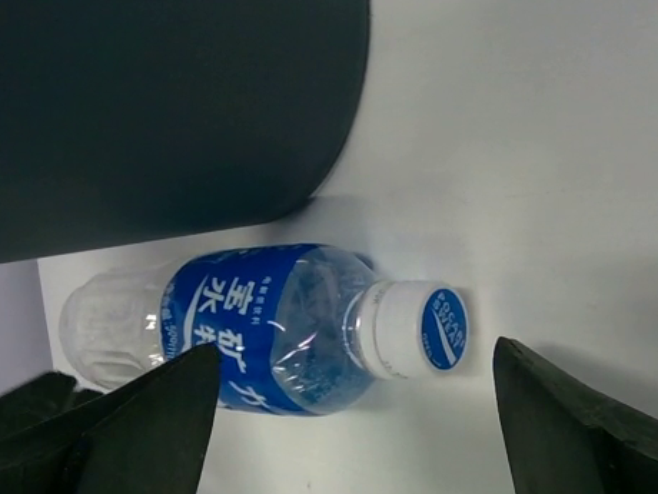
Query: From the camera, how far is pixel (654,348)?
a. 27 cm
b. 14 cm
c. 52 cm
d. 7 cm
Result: b. 14 cm
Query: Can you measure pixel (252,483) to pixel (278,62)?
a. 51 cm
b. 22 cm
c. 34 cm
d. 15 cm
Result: b. 22 cm
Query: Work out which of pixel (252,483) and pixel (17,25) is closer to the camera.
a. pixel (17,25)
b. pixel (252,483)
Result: a. pixel (17,25)
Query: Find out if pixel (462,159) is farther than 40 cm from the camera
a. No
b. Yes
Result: a. No
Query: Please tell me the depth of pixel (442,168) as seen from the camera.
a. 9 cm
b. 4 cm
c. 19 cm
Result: c. 19 cm
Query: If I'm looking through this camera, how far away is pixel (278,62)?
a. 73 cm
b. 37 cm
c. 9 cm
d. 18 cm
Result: d. 18 cm
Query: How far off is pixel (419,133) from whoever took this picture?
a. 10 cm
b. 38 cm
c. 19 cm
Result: c. 19 cm
